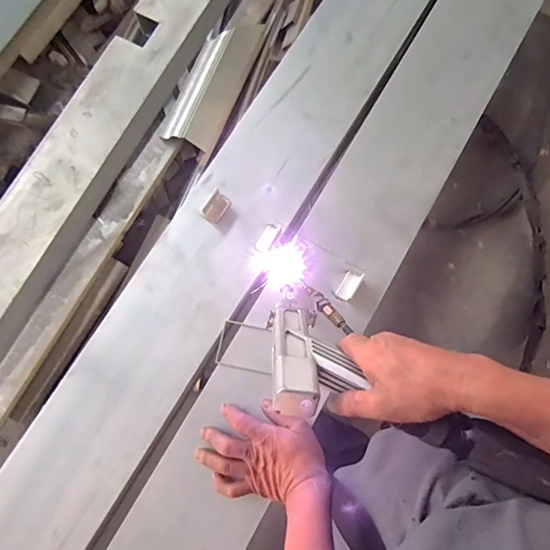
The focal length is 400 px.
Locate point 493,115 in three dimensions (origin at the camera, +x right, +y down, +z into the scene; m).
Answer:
(0.765, -0.557, 1.389)

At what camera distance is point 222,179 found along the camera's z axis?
0.59 metres

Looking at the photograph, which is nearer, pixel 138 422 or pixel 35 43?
pixel 138 422

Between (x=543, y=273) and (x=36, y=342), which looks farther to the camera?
(x=543, y=273)

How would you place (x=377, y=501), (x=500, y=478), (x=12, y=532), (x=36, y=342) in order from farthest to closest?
(x=36, y=342) → (x=12, y=532) → (x=377, y=501) → (x=500, y=478)

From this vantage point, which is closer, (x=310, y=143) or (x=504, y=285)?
(x=310, y=143)

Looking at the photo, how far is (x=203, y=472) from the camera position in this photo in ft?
1.68

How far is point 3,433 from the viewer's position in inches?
48.01

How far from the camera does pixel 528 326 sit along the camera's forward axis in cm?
126.9

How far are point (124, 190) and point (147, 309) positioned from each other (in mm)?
868

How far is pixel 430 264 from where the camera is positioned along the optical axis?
133.1 centimetres

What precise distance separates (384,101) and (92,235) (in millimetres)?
1005

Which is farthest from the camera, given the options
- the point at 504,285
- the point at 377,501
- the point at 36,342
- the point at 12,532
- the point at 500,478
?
the point at 504,285

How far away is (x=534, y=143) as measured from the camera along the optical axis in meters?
1.41

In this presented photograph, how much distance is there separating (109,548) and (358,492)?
33.2 cm

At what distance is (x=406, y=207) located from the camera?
581mm

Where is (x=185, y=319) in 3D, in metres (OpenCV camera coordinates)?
(-0.123, 0.062, 0.548)

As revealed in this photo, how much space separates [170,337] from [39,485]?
0.24 meters

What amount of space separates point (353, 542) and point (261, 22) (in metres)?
1.54

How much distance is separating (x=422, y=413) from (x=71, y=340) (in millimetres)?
1201

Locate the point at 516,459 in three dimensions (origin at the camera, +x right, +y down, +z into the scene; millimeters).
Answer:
(200, 153, 329)

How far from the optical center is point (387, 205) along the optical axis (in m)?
0.59

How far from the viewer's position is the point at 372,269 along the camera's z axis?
1.840ft
